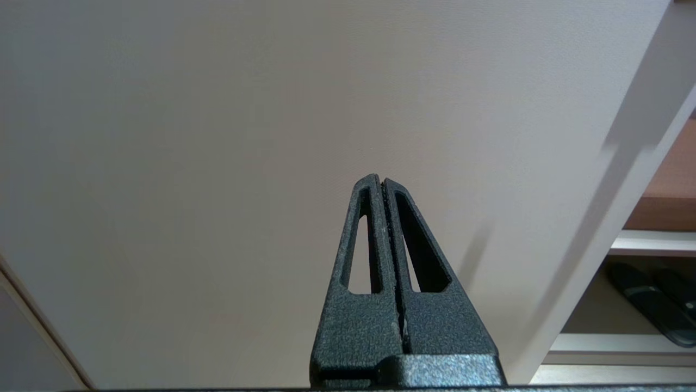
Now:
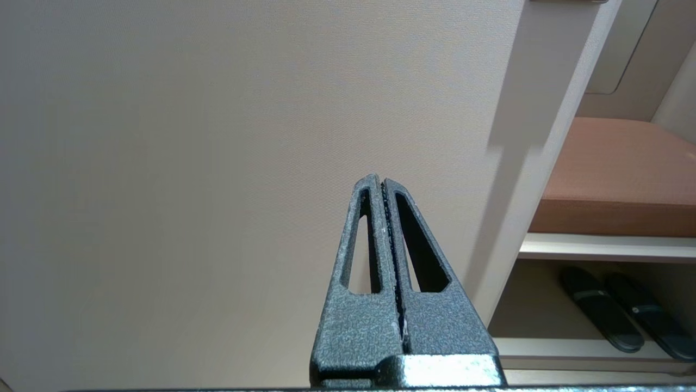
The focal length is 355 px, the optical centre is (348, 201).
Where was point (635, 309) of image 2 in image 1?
[689, 304]
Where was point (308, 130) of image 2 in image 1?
[435, 130]
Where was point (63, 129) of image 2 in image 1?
[198, 129]
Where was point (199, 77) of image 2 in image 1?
[340, 78]
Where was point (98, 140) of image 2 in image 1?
[229, 140]
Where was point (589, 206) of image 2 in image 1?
[663, 203]
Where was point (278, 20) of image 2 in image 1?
[428, 24]
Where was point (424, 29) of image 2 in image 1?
[566, 32]
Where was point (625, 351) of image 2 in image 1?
[683, 346]
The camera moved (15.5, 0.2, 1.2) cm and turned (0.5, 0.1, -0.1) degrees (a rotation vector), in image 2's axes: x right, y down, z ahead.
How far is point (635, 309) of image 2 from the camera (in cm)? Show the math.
Same point in image 1: (689, 304)
Lens distortion: small
With the camera's turn undone = (689, 304) rotated by (-0.5, -0.1, 0.1) degrees = (689, 308)
Disparity in x = 689 − 635 = 54 px
Pixels from centre = 689 − 348 = 341 px
Depth = (focal length × move right − pixels from centre × move ahead) ÷ disparity = (355 × 15.5 − 341 × 1.2) ÷ 54 = (5502.5 − 409.2) ÷ 54 = 5093.3 ÷ 54 = 94.3 cm
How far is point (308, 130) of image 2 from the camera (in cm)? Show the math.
Same point in image 1: (435, 130)
Lens distortion: small
With the camera's turn undone = (435, 130) rotated by (-0.5, -0.1, 0.1) degrees = (434, 133)
Disparity in x = 434 − 308 = 126 px
Pixels from centre = 434 − 348 = 86 px
Depth = (focal length × move right − pixels from centre × move ahead) ÷ disparity = (355 × 15.5 − 86 × 1.2) ÷ 126 = (5502.5 − 103.2) ÷ 126 = 5399.3 ÷ 126 = 42.9 cm
